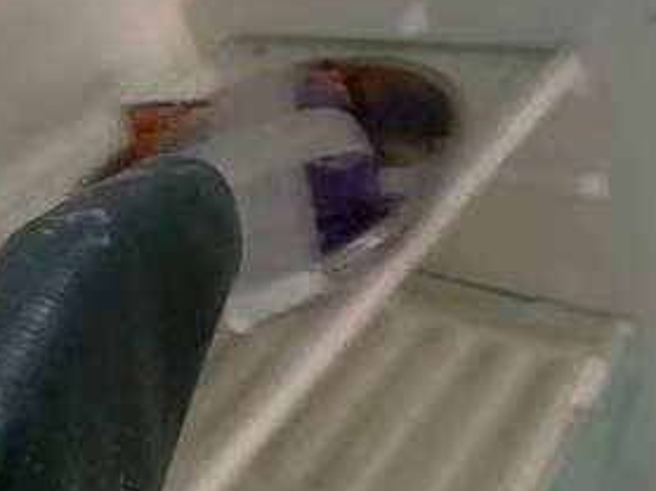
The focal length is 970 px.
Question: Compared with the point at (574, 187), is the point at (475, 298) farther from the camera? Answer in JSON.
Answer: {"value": true}

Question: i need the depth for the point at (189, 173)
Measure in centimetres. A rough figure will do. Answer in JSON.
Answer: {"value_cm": 9}

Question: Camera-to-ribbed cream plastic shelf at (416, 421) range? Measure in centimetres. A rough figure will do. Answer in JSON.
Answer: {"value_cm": 51}

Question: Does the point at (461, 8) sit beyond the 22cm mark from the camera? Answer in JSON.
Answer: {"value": true}

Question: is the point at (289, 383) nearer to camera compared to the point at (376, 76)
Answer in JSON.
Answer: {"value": true}

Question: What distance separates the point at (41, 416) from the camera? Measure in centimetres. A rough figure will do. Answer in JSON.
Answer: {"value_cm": 7}

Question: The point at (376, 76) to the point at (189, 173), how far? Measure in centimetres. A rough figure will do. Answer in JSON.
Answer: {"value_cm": 32}

